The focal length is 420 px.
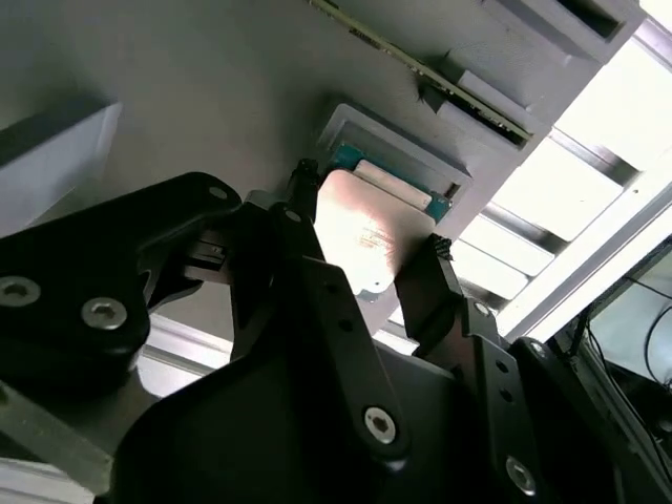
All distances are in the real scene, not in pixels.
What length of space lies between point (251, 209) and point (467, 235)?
0.368ft

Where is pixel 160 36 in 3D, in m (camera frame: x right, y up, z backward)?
(-0.057, 0.071, -0.136)

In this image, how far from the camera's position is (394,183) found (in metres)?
0.136

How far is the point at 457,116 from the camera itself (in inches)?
5.02

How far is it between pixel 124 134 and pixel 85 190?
0.104 ft

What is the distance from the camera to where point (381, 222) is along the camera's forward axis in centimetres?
14.2

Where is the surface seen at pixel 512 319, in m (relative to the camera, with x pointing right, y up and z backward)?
(0.093, -0.036, -0.215)

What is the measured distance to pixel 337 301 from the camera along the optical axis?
3.27 inches

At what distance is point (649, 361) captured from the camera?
4.123 feet

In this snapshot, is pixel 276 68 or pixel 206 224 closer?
pixel 206 224

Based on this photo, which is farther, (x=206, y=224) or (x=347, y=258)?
(x=347, y=258)

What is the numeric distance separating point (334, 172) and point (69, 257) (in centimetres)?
8.1

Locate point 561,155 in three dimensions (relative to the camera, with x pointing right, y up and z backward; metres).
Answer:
(0.091, 0.038, -0.166)

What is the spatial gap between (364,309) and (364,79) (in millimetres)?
104

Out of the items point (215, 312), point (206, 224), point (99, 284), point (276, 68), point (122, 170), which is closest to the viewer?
point (99, 284)

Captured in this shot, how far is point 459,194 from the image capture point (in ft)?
0.507

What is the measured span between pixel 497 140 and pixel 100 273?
0.384 ft

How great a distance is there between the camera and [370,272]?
15.3 centimetres

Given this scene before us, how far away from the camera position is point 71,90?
0.146 m

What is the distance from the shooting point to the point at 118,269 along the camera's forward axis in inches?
2.87

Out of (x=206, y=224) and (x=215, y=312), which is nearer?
(x=206, y=224)

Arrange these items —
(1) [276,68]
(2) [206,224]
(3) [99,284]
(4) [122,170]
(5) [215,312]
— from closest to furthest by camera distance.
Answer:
(3) [99,284]
(2) [206,224]
(1) [276,68]
(4) [122,170]
(5) [215,312]

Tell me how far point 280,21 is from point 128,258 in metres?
0.098
